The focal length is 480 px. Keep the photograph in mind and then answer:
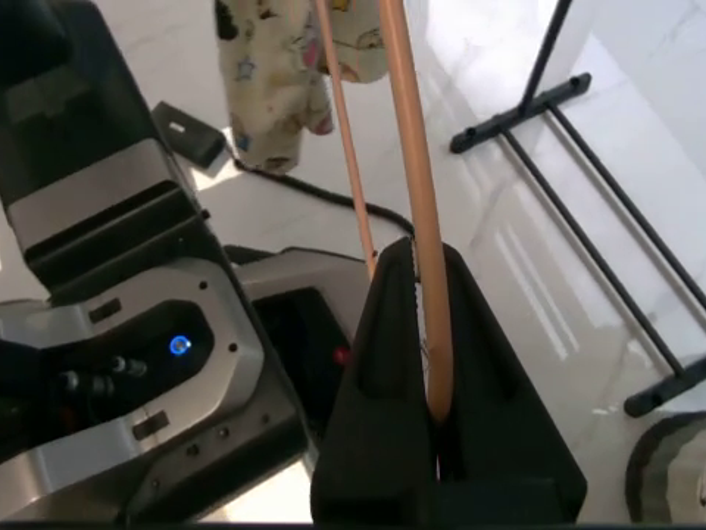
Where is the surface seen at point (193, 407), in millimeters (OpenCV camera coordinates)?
(-122, 110, 375)

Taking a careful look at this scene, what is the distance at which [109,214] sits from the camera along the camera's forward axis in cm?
43.7

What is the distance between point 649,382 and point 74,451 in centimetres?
103.0

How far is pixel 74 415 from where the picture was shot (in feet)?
1.226

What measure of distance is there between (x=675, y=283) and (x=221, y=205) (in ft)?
3.417

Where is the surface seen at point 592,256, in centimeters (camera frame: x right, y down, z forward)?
(53.5, -1.8, 103.3)

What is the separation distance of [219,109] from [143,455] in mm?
1044

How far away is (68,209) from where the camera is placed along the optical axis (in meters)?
0.436

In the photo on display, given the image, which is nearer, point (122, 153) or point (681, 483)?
point (122, 153)

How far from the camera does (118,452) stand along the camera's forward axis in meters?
0.342

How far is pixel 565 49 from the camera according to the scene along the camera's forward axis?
3.957 feet

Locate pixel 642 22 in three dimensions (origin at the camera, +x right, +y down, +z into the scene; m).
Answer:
(0.759, -0.635, 1.198)

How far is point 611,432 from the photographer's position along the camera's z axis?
0.941 metres

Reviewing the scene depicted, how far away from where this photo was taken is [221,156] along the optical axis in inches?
46.48

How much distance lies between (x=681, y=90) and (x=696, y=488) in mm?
997

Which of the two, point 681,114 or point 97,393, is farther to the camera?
point 681,114

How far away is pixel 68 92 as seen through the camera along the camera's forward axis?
487 millimetres

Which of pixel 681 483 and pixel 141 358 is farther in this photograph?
pixel 681 483

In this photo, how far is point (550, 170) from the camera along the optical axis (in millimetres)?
1116

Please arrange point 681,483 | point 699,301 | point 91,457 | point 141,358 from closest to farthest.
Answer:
point 91,457 < point 141,358 < point 681,483 < point 699,301

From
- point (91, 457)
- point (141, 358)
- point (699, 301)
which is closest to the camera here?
point (91, 457)

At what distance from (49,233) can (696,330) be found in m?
1.140

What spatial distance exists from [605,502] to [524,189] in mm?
687
